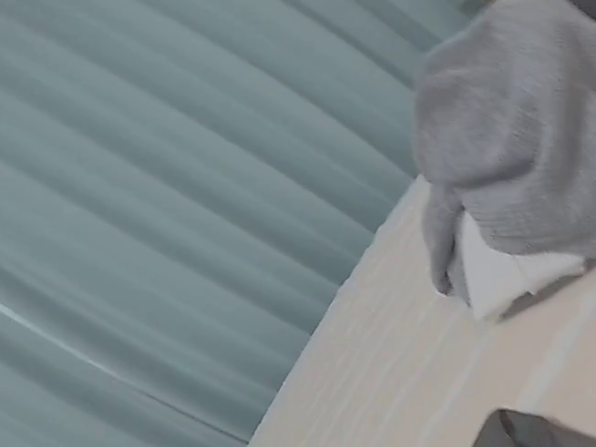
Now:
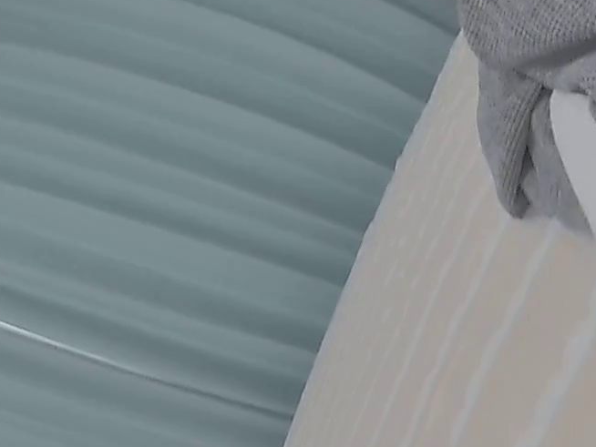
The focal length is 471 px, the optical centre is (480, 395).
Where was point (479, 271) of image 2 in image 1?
[411, 330]
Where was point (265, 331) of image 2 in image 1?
[232, 361]
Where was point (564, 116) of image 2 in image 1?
[467, 224]
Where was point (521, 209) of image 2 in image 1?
[446, 288]
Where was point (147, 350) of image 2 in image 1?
[118, 358]
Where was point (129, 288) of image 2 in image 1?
[113, 296]
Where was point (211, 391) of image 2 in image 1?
[171, 408]
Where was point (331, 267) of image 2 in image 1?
[304, 311]
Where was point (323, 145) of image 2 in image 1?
[316, 199]
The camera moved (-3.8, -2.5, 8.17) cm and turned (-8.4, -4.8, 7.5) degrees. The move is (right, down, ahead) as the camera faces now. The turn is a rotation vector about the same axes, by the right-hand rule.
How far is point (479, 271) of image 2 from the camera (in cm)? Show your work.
Match in image 1: (411, 330)
Lens distortion: small
With the camera's turn undone = (411, 330) rotated by (8.4, 4.8, -7.5) degrees = (437, 266)
Parallax in x = 437 − 479 = -42 px
Pixels from centre = 437 − 480 = -43 px
Depth = (focal length × move right − pixels from centre × move ahead) ÷ parallax = (471 × (-3.8) − (-43) × 8.17) ÷ (-42) = (-1789.8 − (-351.31)) ÷ (-42) = -1438.49 ÷ (-42) = 34.2 cm
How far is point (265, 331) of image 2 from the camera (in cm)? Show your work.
Match in image 1: (232, 361)
Lens distortion: too large to triangulate
Depth by eye ≈ 127.7 cm
